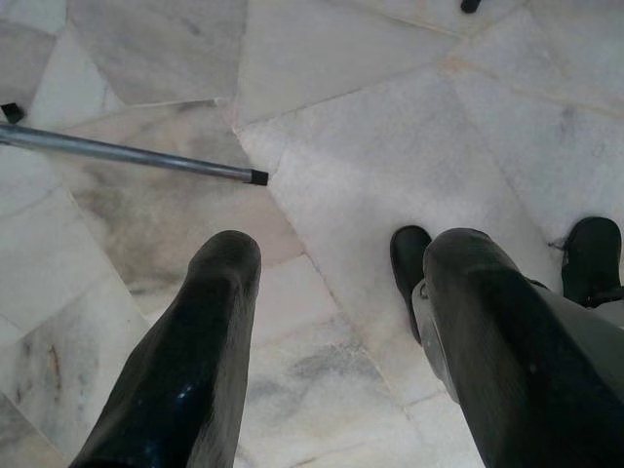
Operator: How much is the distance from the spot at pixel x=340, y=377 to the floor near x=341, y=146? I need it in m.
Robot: 0.364 metres
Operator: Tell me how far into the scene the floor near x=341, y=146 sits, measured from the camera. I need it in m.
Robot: 0.595 metres
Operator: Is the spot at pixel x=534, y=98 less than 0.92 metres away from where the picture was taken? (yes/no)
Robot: yes
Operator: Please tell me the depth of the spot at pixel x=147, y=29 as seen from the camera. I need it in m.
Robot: 0.608 metres
